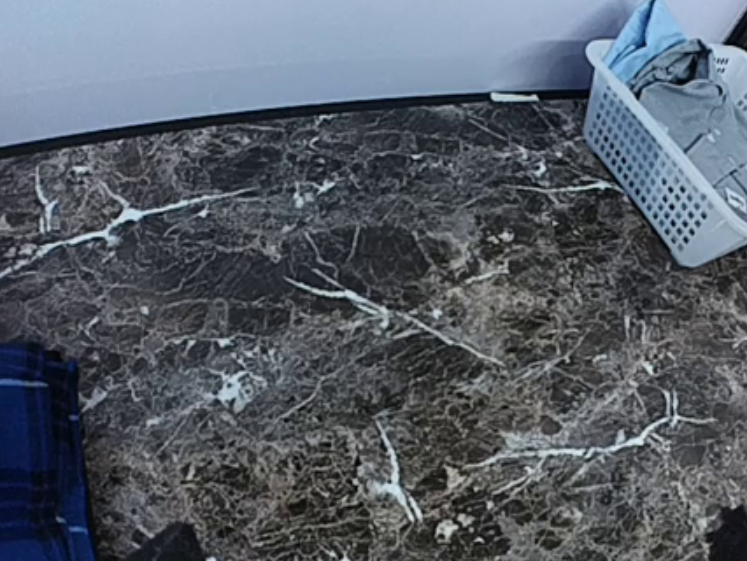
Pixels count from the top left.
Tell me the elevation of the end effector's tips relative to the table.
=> The drop is 26.1cm.
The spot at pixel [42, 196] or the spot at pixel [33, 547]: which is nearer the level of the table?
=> It's the spot at pixel [42, 196].
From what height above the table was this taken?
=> It's 36.2cm up.
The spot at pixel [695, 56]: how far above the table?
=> It's 12.4cm up.
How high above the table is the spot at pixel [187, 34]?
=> It's 7.5cm up.
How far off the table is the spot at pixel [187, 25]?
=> Its height is 8.3cm.
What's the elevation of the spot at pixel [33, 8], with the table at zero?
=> Its height is 11.6cm.
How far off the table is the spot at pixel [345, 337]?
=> Its height is 0.0cm.
